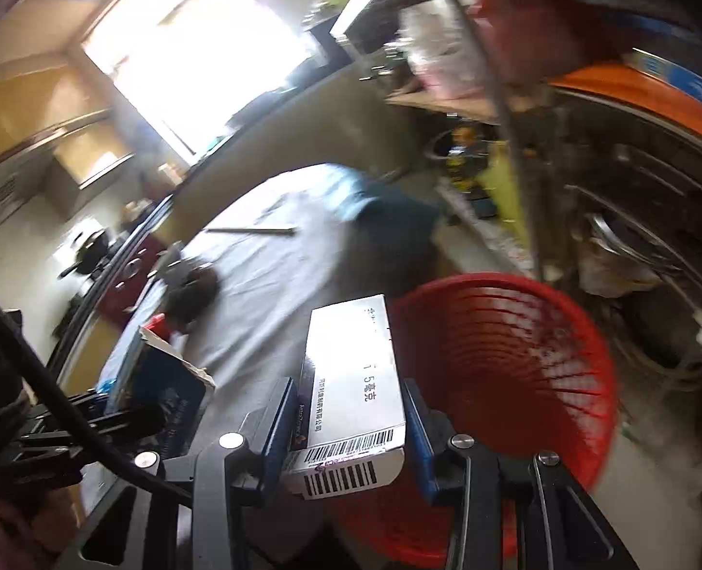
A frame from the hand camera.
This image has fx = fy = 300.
What's the camera depth reading for the blue box at pixel column 160, row 391?
[A] 13.0 cm [B] 58.9 cm [C] 27.6 cm [D] 6.1 cm
A
Quick check: how far is the blue box at pixel column 160, row 391 from the white medicine box at pixel column 353, row 381?
[A] 19.2 cm [B] 34.1 cm [C] 10.9 cm
C
The white medicine box at pixel column 353, row 381 — depth?
[A] 35.6 cm [B] 16.1 cm [C] 23.9 cm [D] 10.8 cm
D
From the viewpoint of this shot, is the surface at column 141, row 281 under 50 cm away?
[A] No [B] Yes
A
Let me know the depth of the red basket at pixel column 508, row 377.
[A] 28.4 cm [B] 58.2 cm [C] 119.4 cm [D] 13.8 cm
A
